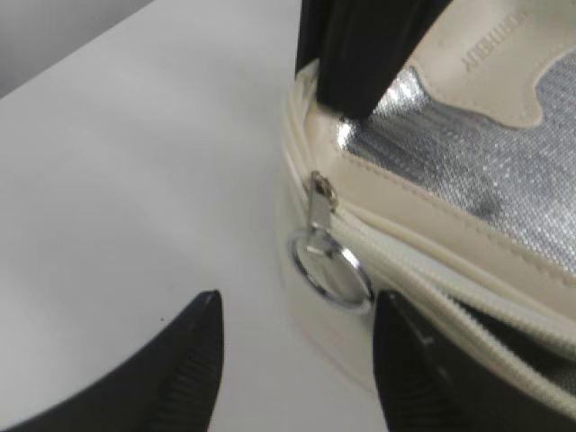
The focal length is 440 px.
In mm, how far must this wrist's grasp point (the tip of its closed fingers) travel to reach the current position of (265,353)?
127

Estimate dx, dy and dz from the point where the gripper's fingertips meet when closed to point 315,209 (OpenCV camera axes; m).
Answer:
(0.005, -0.033, 0.009)

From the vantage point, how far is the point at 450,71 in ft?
0.50

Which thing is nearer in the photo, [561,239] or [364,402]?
[561,239]

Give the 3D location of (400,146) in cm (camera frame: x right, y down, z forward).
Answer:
(3.6, -1.8, 14.2)

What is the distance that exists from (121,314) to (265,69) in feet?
0.71

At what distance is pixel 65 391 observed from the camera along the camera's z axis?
22.9 centimetres

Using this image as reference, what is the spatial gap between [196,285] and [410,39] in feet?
0.60

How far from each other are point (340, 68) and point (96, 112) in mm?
261

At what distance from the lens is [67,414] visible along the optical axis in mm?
65

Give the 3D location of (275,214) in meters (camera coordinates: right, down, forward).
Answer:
(-0.008, 0.009, 0.284)

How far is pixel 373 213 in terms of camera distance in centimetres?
12.8

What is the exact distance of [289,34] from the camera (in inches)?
15.17

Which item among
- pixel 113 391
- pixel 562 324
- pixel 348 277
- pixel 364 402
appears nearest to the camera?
pixel 113 391

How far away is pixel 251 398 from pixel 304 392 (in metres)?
0.03

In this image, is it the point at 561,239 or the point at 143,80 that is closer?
the point at 561,239

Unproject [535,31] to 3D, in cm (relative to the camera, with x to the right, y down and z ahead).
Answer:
(8.8, -6.1, 15.9)

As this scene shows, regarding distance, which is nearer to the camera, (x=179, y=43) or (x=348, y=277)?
(x=348, y=277)

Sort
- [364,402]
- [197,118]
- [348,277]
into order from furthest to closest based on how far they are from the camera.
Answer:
[197,118] > [364,402] > [348,277]

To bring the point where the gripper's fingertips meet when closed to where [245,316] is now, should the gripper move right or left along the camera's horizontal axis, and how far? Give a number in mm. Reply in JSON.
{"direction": "left", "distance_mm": 27}

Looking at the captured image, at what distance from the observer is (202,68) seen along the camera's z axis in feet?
1.20

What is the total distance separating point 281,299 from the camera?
254 mm

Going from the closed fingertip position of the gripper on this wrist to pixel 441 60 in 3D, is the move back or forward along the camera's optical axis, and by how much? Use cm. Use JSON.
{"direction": "forward", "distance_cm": 3.3}

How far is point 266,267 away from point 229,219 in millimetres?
43

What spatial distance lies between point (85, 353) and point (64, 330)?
2.0 cm

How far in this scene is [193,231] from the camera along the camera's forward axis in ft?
0.92

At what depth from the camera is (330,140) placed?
14.2 cm
